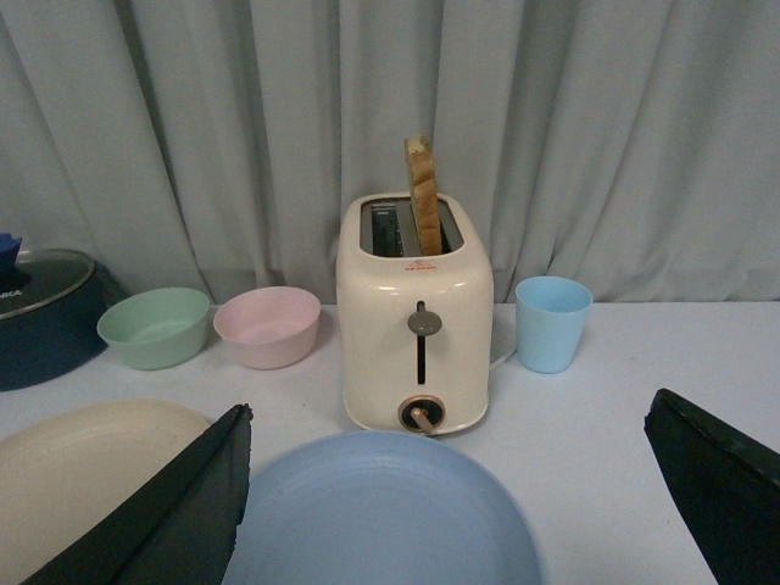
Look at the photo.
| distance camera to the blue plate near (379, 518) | 35.8 centimetres |
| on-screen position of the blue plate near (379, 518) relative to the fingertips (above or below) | below |
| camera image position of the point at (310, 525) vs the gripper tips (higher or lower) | lower |
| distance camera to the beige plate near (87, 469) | 40.2 centimetres |
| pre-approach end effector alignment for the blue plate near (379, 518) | left by 1.7 centimetres and down by 25.1 centimetres |
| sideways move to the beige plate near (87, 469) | left by 26.2 centimetres |
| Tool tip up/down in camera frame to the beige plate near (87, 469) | down |
